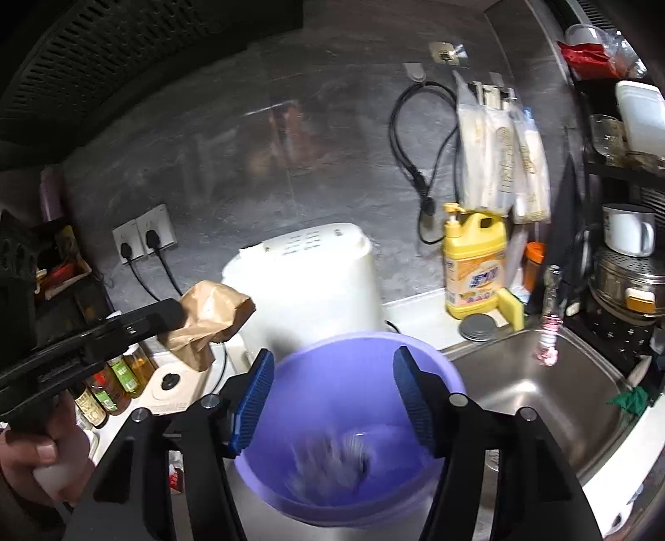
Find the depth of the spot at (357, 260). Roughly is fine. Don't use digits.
twenty-eight centimetres
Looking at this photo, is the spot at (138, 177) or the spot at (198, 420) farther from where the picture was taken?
the spot at (138, 177)
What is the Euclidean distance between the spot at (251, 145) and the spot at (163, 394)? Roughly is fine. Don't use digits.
fifty-five centimetres
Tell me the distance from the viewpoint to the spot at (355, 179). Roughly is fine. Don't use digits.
forty-five centimetres
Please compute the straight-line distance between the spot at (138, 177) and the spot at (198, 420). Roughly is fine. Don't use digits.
fifty-seven centimetres
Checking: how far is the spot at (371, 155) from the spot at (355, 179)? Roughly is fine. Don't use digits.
six centimetres
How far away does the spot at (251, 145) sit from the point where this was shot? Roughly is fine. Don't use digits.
forty-one centimetres
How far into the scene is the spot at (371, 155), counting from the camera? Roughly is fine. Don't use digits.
forty-four centimetres
